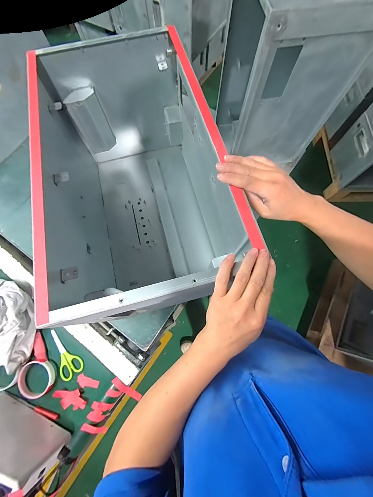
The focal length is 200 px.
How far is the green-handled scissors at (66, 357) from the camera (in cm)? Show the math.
Edge pixels: (54, 329), (65, 381)
Real size parallel to the image plane ≈ 13.5 cm
Apparent size = √((65 − 54)² + (381 − 329)²) = 53 px
Depth = focal length × real size / apparent size = 200 × 13.5 / 53 = 50.9 cm
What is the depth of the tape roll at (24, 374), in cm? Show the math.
Edge pixels: (36, 360), (36, 399)
Real size parallel to the image plane ≈ 9.6 cm
Apparent size = 399 − 360 = 39 px
Depth = focal length × real size / apparent size = 200 × 9.6 / 39 = 49.2 cm
